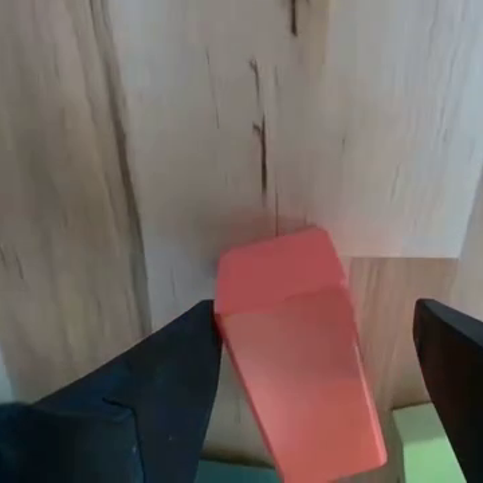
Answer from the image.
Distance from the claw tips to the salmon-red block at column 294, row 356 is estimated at 15 millimetres.
